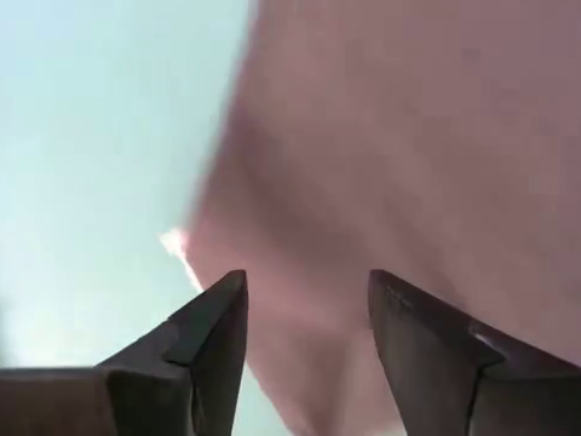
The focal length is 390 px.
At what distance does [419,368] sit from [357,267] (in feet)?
0.435

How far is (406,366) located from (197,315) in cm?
4.5

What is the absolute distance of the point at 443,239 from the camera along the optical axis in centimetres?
18.8

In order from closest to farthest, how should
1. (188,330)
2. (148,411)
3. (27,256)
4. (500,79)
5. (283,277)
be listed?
1. (148,411)
2. (188,330)
3. (500,79)
4. (283,277)
5. (27,256)

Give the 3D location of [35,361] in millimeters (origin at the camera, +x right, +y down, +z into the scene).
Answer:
(-263, 148, 386)

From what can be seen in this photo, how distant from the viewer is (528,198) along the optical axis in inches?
6.74

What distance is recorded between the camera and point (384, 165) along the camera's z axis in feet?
0.631

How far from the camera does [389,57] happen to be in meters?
0.182

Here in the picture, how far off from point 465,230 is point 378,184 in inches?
1.77

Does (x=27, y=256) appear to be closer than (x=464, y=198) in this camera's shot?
No

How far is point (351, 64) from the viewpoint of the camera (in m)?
0.189

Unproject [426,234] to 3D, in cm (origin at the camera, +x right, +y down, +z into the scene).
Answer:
(6.5, 0.8, 19.1)

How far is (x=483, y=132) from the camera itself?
17.2 cm

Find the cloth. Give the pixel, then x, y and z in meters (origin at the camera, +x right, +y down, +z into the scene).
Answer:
(425, 145), at (0.061, -0.033, 0.183)

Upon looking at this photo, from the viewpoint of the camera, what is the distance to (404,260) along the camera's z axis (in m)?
0.198

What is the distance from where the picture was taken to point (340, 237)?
209mm

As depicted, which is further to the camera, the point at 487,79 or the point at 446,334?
the point at 487,79
